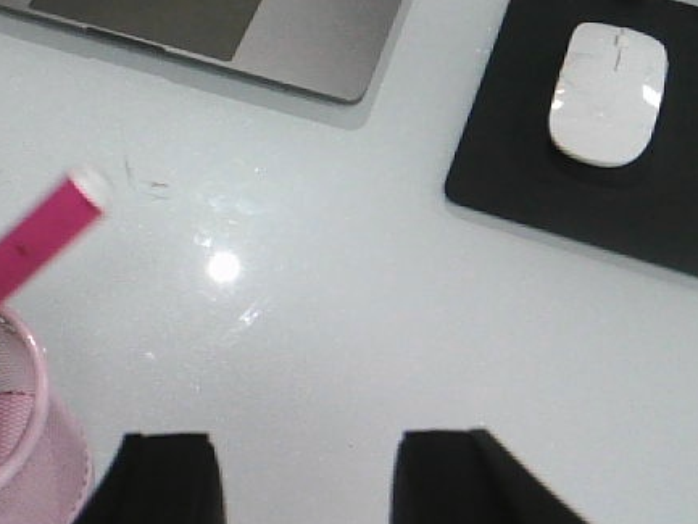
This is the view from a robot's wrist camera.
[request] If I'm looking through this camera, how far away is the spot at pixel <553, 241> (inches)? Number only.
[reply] 18
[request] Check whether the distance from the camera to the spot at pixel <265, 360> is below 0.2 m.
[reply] no
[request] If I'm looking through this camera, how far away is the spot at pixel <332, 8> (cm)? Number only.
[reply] 51
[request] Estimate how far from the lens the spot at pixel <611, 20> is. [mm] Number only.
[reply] 533
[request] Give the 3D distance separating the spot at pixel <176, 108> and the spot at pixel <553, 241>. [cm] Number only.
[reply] 23
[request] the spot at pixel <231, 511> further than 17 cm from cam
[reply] yes
